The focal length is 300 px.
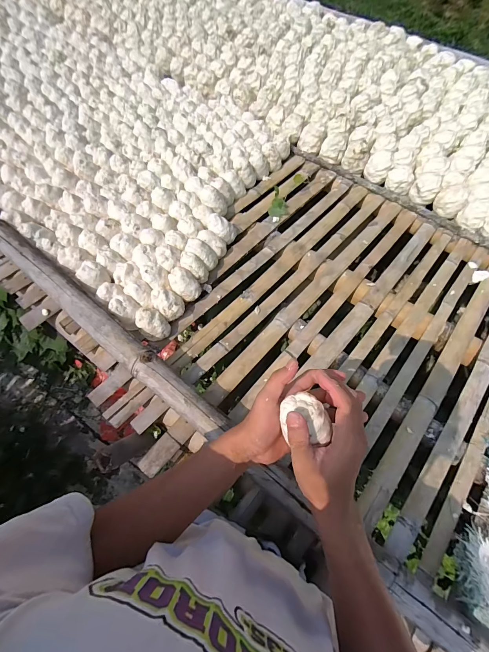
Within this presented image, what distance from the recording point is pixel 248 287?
0.824 metres

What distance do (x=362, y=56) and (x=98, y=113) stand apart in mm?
1131

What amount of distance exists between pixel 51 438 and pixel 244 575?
1327mm

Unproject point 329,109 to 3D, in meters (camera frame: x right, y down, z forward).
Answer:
(0.312, -0.800, 1.124)

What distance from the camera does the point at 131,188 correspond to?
0.862 m

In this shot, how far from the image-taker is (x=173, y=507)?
35.4 centimetres

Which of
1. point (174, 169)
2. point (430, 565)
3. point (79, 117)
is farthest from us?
point (79, 117)

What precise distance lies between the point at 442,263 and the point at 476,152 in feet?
1.555

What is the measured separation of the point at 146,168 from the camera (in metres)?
0.921

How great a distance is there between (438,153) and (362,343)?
775 millimetres

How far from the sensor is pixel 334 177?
1079mm

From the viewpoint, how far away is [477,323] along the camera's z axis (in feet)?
2.633

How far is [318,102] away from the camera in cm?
115.2

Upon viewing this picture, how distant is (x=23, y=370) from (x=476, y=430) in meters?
1.719

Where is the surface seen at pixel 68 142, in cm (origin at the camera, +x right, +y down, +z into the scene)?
(-54.1, -56.6, 93.7)

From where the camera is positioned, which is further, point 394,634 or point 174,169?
point 174,169

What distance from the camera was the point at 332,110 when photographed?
112.2cm

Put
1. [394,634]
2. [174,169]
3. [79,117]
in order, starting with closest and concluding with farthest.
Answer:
[394,634], [174,169], [79,117]

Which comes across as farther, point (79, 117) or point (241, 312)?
point (79, 117)

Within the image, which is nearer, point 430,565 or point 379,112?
point 430,565

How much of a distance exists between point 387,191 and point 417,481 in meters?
0.888

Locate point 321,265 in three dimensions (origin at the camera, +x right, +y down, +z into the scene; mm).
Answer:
(224, -175, 884)

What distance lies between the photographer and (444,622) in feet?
1.430
